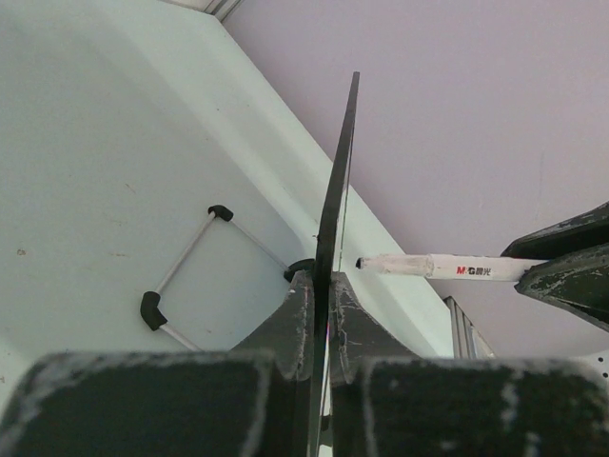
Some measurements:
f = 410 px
The gripper tips — how far from the white marker in cm?
4.7 centimeters
